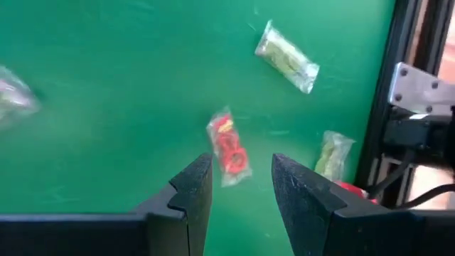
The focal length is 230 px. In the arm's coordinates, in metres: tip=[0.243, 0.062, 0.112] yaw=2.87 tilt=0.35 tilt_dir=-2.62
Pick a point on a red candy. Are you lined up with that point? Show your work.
Red candy: at (227, 148)
Spot straight below the gripper: (206, 132)
Offset right in the picture ≈ 0.021 m
Offset up in the picture ≈ -0.016 m
Picture right, in the arm's axes = (cos(yaw), sin(yaw)) = (cos(2.87), sin(2.87)) = (-0.963, 0.268)
Picture up, in the arm's axes = (-sin(yaw), cos(yaw)) = (-0.268, -0.963)
Move = offset right * picture right + offset up * picture up = 0.021 * (-0.963, 0.268) + (-0.016) * (-0.268, -0.963) = (-0.016, 0.021) m
Goal = tip + move = (0.243, 0.062) + (-0.016, 0.021) = (0.227, 0.083) m
Distance to move = sqrt((-0.016)^2 + 0.021^2) = 0.026 m
Lined up (within 0.02 m)? 0.026 >= 0.02, so no
